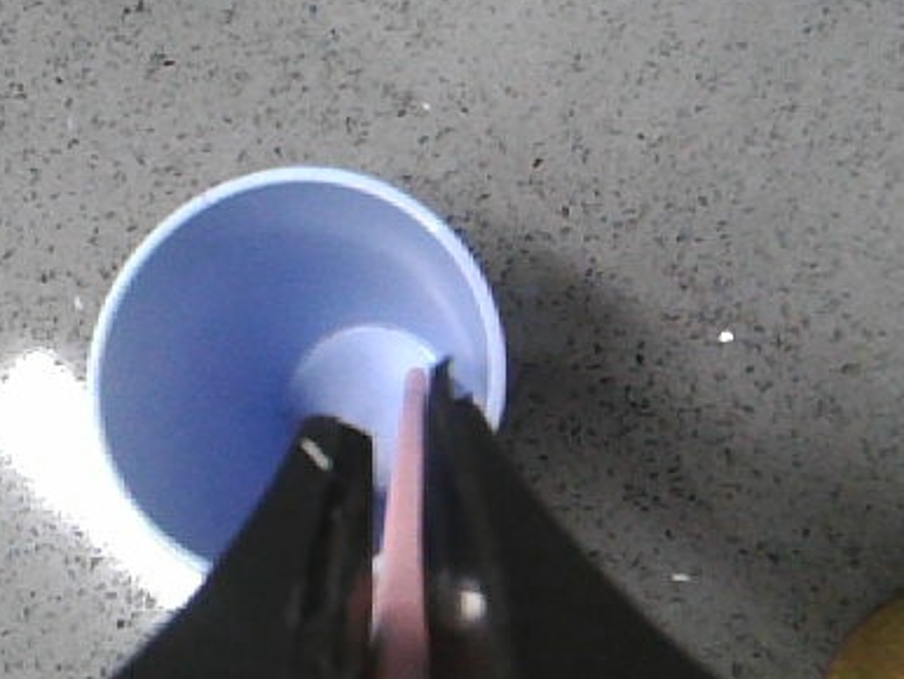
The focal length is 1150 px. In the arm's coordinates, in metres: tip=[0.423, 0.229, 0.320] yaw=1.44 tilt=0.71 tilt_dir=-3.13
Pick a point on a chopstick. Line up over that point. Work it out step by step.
Chopstick: at (403, 527)
Going straight down, the gripper lands at: (491, 556)
Offset right in the image ≈ 0.001 m
Offset up in the image ≈ -0.003 m
Image right, in the arm's axes = (cos(yaw), sin(yaw)) = (cos(1.44), sin(1.44)) = (0.130, 0.991)
Image up, in the arm's axes = (-sin(yaw), cos(yaw)) = (-0.991, 0.130)
Move = offset right × image right + offset up × image up = 0.001 × (0.130, 0.991) + (-0.003) × (-0.991, 0.130) = (0.003, 0.001) m
Goal = tip + move = (0.423, 0.229) + (0.003, 0.001) = (0.426, 0.230) m
Length of the move = √(0.003² + 0.001²) = 0.003 m
Already lined up (within 0.02 m)? 0.003 < 0.02, so yes
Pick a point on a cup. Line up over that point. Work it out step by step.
Cup: at (240, 354)
Going straight down, the gripper lands at: (491, 556)
Offset right in the image ≈ -0.055 m
Offset up in the image ≈ 0.046 m
Image right, in the arm's axes = (cos(yaw), sin(yaw)) = (cos(1.44), sin(1.44)) = (0.130, 0.991)
Image up, in the arm's axes = (-sin(yaw), cos(yaw)) = (-0.991, 0.130)
Move = offset right × image right + offset up × image up = -0.055 × (0.130, 0.991) + 0.046 × (-0.991, 0.130) = (-0.053, -0.049) m
Goal = tip + move = (0.423, 0.229) + (-0.053, -0.049) = (0.370, 0.180) m
Length of the move = √((-0.053)² + (-0.049)²) = 0.072 m
Already lined up (within 0.02 m)? 0.072 ≥ 0.02, so no
